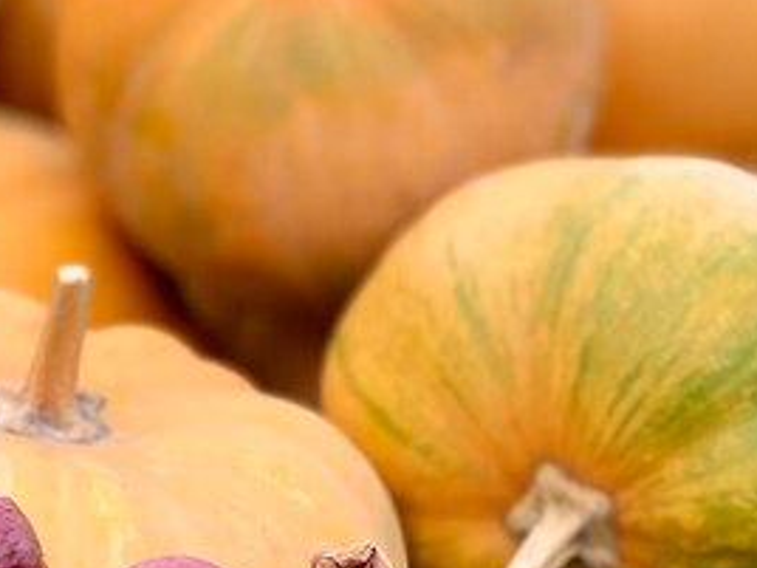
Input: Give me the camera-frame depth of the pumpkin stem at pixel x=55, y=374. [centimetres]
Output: 134.1
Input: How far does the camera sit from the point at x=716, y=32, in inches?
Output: 67.0
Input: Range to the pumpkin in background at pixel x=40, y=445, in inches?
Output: 52.7
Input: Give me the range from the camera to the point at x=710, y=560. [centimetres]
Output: 139.9
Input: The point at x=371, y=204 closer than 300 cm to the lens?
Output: Yes.
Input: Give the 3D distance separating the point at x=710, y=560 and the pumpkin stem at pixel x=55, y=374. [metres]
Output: 0.263
